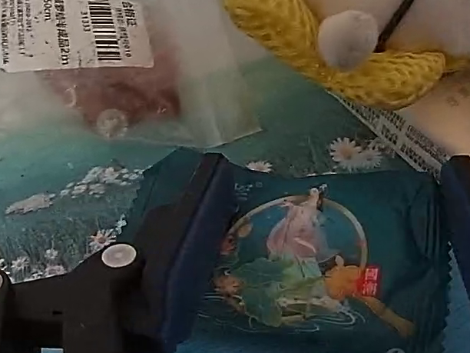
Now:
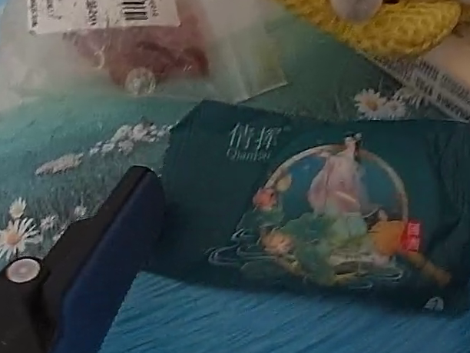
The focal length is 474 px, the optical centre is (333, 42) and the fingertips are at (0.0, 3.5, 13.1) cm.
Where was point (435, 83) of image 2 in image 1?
[400, 132]
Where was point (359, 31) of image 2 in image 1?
[343, 79]
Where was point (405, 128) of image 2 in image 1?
[381, 182]
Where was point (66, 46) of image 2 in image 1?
[37, 84]
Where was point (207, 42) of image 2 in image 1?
[181, 83]
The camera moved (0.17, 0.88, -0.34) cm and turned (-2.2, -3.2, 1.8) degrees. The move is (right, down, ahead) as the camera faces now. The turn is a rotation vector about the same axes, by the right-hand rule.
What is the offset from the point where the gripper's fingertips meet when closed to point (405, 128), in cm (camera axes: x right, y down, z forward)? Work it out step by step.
Match in image 1: (381, 182)
Lens distortion: too large to triangulate
Depth by eye ~ 12.5 cm
Right of the camera = (x - centre x) * depth / focal length = (405 - 333) * 12.5 / 474 = 1.9 cm
Down from the camera = (y - centre y) * depth / focal length = (128 - 42) * 12.5 / 474 = 2.3 cm
From the fingertips = (right, down, depth) - fingertips = (1.9, 2.3, 12.5) - (0.0, 3.5, 13.1) = (1.9, -1.2, -0.6) cm
Between the fingers? maybe
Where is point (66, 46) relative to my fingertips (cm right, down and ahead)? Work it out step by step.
Match in image 1: (37, 84)
Lens distortion: too large to triangulate
Depth by eye ~ 12.3 cm
Right of the camera ~ -7.8 cm
Down from the camera ~ 0.1 cm
From the fingertips = (right, down, depth) - fingertips = (-7.8, 0.1, 12.3) - (0.0, 3.5, 13.1) = (-7.8, -3.4, -0.8) cm
Between the fingers? no
